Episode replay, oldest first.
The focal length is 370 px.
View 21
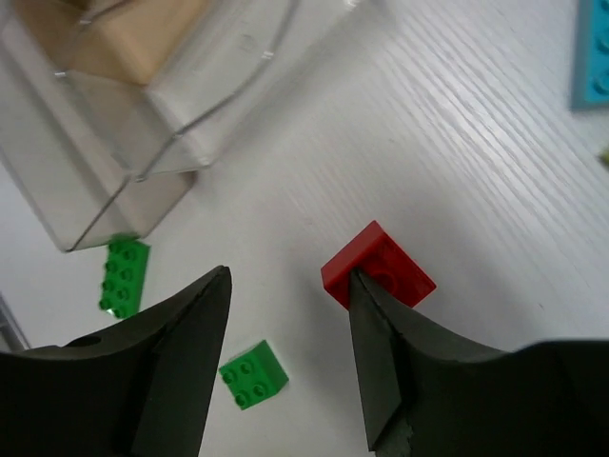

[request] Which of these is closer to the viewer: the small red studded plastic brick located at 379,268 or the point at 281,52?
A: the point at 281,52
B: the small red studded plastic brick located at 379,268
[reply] B
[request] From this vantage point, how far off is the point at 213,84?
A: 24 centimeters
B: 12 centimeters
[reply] A
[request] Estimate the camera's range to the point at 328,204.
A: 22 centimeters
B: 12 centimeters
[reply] A
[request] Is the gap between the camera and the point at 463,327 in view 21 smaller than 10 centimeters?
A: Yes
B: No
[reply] B
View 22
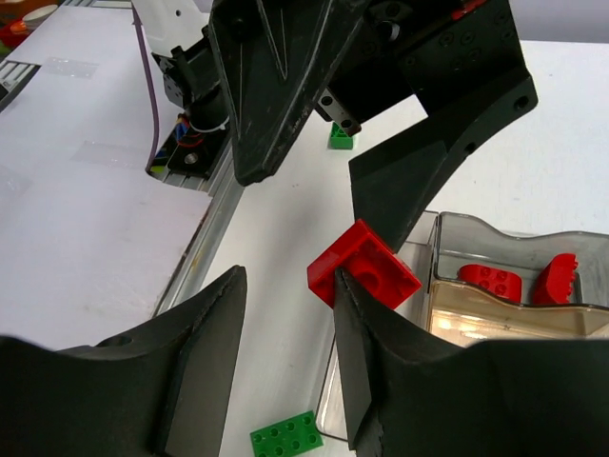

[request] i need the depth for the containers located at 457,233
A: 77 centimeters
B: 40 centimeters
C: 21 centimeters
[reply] B
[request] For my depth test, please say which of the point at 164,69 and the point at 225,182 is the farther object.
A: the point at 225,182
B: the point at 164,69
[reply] A
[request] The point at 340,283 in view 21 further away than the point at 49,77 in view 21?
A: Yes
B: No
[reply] B
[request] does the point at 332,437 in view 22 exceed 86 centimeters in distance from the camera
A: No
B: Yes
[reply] A
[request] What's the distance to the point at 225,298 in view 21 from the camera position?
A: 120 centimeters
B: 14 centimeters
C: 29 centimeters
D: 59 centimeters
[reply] B
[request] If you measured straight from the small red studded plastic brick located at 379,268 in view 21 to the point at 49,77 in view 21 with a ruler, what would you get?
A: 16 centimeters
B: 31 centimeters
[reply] B
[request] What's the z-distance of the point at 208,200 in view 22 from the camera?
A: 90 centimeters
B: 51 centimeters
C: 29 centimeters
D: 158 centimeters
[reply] B
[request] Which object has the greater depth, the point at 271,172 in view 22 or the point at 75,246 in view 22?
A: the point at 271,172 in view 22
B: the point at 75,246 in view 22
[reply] B
